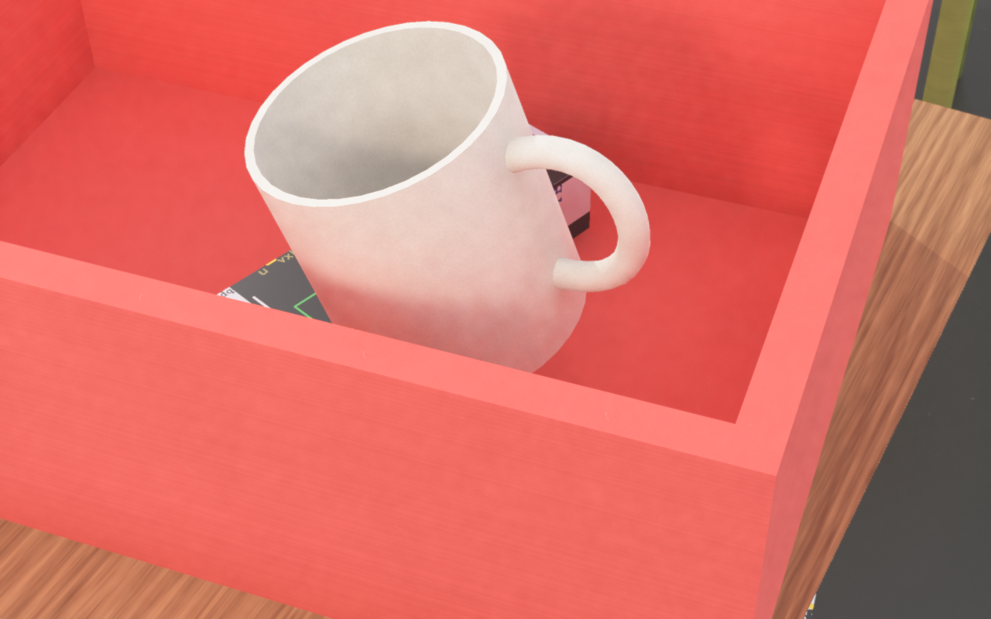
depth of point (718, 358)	60cm.
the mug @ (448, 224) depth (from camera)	48cm.
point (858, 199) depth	49cm.
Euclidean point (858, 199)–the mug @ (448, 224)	12cm.
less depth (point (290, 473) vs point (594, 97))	Point (290, 473).
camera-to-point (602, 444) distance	42cm.
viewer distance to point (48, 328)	47cm.
